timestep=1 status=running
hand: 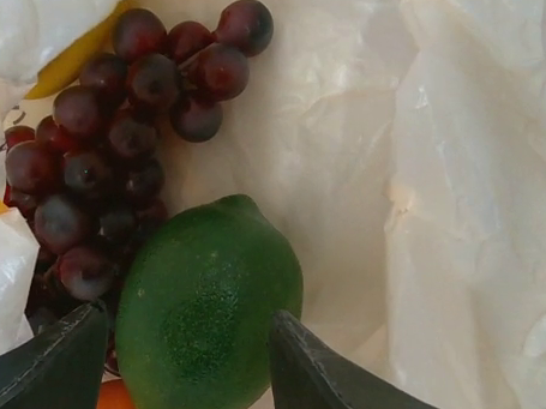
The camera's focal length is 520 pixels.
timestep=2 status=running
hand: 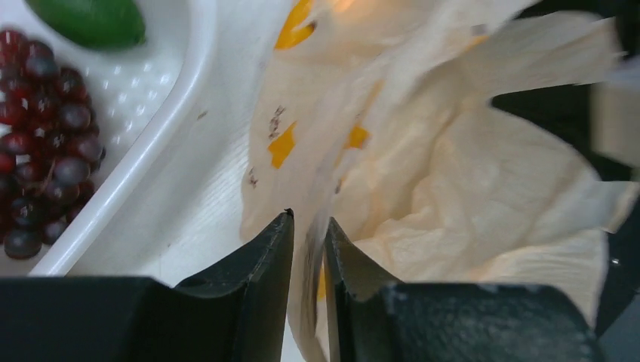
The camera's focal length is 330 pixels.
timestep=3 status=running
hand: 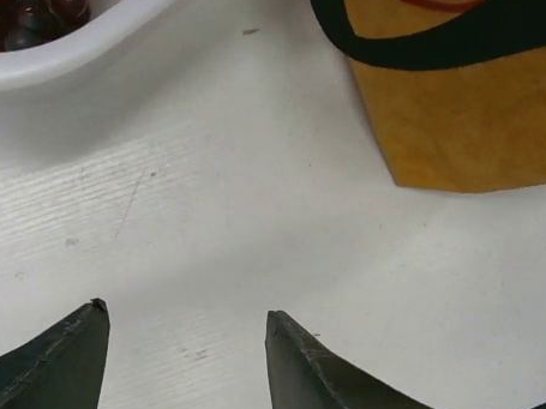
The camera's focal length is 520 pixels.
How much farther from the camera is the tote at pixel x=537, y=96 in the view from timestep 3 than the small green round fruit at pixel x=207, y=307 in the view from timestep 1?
10.6 centimeters

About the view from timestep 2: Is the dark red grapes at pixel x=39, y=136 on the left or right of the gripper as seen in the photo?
Left

